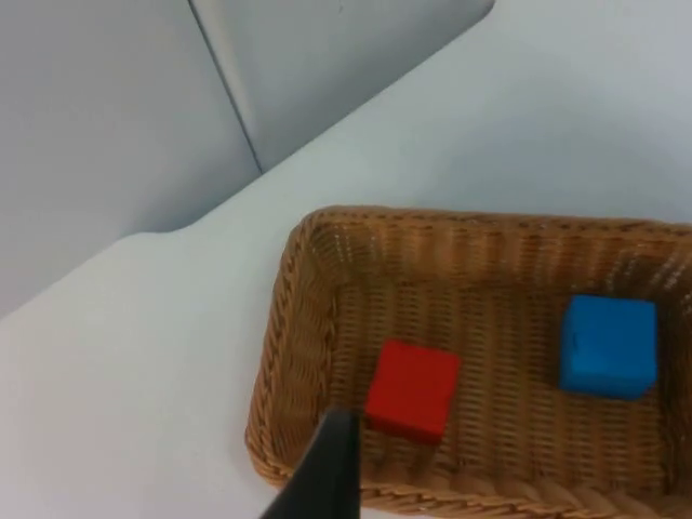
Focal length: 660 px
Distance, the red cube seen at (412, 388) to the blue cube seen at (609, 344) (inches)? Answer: 4.8 inches
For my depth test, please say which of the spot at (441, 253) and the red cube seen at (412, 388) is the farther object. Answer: the spot at (441, 253)
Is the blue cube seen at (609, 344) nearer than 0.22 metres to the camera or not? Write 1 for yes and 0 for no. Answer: 0
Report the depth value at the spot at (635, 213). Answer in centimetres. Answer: 50.9 centimetres
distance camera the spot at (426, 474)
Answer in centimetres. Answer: 42.2 centimetres
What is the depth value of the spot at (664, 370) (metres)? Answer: 0.448 metres
